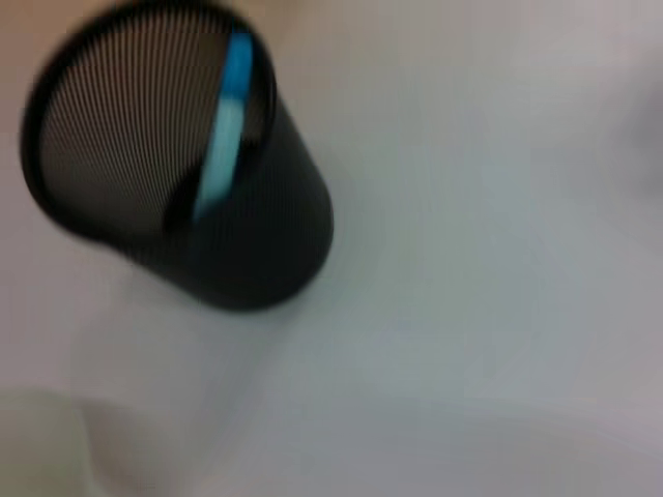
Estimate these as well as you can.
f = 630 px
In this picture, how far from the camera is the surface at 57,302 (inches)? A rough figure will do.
Approx. 12 inches
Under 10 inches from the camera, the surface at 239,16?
Yes
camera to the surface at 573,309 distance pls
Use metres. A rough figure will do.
Approx. 0.25 metres
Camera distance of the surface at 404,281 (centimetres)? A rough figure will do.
Approx. 26 centimetres
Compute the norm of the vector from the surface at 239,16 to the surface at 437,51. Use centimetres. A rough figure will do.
Approx. 13 centimetres
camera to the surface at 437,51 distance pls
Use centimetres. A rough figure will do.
Approx. 29 centimetres
